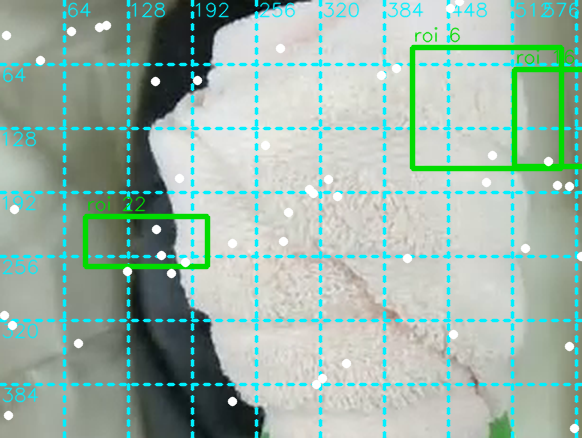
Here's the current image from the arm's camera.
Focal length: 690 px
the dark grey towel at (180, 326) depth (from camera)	23.9 centimeters.
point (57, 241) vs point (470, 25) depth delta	14.9 centimeters.
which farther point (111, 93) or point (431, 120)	Point (111, 93).
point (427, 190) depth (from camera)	10.3 centimeters.
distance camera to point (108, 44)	27.2 centimeters.
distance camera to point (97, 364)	27.6 centimeters.
